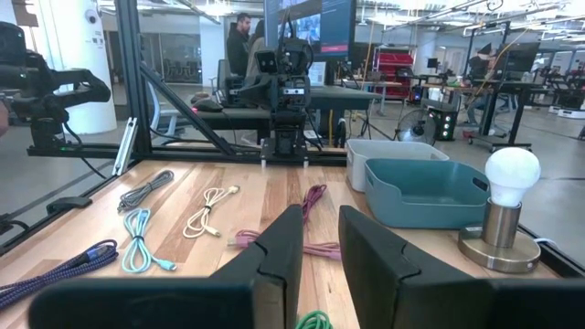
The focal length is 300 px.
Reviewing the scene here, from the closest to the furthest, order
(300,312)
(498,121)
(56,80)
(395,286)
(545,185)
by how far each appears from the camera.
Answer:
1. (395,286)
2. (300,312)
3. (56,80)
4. (545,185)
5. (498,121)

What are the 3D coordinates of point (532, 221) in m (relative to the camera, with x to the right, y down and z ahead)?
(1.921, 0.448, 2.375)

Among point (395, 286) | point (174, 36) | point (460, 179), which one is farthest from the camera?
point (174, 36)

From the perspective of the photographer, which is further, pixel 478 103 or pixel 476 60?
pixel 478 103

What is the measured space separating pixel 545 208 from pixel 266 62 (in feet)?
10.177

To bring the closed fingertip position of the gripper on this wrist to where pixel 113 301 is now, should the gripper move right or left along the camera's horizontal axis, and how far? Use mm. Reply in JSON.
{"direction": "left", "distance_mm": 32}

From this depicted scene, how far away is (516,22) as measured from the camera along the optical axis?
4.472m

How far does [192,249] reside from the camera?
15.94 inches

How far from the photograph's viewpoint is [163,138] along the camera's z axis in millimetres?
894

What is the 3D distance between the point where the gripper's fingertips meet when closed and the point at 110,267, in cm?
36.0

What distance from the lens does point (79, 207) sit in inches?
19.52

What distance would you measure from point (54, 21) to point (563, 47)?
670.4cm

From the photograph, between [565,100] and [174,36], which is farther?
[565,100]

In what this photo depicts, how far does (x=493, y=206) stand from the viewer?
0.401 m

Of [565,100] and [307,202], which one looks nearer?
[307,202]

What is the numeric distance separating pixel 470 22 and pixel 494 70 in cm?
139.5

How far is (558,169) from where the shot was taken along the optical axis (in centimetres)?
356.5

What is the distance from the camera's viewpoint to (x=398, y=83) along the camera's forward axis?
463.6cm

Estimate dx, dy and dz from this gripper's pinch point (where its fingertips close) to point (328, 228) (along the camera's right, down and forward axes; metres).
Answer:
(0.045, 0.081, 0.364)

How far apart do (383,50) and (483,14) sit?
156.7 centimetres

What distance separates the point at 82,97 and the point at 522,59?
4.409m

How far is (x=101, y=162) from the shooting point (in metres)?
0.723

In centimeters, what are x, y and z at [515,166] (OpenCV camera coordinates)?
(27.7, 0.1, 37.0)

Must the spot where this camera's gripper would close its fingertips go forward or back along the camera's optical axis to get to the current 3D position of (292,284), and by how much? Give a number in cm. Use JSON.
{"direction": "back", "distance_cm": 3.8}

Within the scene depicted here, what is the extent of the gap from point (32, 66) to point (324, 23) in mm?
823

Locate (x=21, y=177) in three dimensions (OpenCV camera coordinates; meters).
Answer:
(-2.380, 0.104, 2.592)

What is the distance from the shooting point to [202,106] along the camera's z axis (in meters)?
1.059
